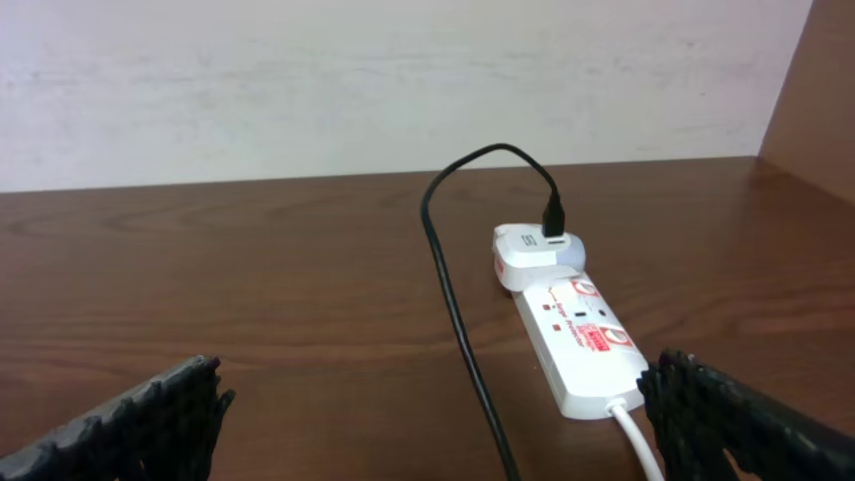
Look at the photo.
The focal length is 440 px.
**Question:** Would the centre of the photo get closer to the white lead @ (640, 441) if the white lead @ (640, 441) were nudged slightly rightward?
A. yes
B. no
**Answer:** B

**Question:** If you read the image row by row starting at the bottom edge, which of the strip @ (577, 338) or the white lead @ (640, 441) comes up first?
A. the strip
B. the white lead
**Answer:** B

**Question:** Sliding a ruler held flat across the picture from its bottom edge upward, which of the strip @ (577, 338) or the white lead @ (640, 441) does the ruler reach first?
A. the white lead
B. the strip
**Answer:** A

